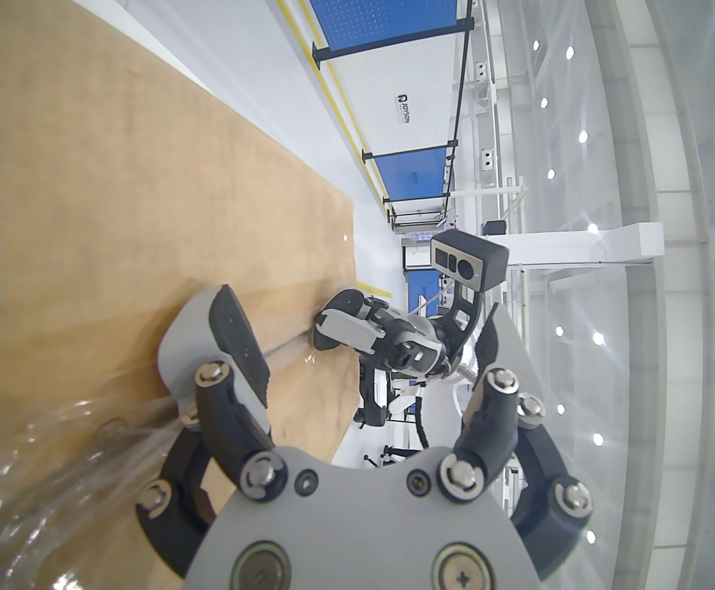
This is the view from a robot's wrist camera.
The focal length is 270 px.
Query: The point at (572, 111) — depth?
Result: 486cm
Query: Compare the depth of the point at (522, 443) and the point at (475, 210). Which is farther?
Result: the point at (475, 210)
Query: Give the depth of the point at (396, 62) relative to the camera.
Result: 202cm
